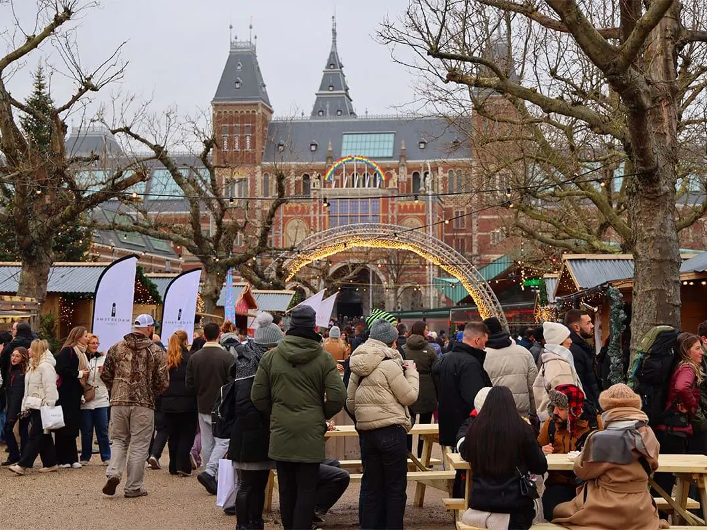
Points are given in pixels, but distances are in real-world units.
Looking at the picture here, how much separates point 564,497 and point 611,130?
609 cm

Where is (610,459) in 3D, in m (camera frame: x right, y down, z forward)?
(1.42, 1.08, 4.85)

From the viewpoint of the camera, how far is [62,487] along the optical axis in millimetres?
8561

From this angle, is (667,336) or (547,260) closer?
(667,336)

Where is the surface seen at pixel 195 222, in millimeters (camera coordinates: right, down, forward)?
(-4020, -1085, 22248)

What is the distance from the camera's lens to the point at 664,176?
31.3 ft

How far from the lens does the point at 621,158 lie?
15.7 meters

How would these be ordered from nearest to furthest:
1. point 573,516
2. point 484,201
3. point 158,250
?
point 573,516, point 484,201, point 158,250

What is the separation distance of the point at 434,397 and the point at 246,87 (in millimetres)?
62718

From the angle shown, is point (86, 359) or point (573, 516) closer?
point (573, 516)

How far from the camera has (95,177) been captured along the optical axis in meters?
22.9

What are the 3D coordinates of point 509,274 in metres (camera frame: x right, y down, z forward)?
(6.31, 0.39, 35.38)

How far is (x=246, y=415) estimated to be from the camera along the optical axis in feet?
20.7

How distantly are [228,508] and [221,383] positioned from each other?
192cm

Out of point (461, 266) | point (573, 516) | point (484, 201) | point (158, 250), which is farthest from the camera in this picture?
point (158, 250)

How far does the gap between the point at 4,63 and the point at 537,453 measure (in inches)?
525

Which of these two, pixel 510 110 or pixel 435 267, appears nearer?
pixel 510 110

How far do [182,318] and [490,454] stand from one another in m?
9.97

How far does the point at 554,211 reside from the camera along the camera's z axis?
1339 inches

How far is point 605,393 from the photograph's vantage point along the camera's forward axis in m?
5.01

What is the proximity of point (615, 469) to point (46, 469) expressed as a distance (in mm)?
6764

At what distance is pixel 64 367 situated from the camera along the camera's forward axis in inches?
374

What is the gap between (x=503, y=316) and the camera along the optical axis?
1115 inches
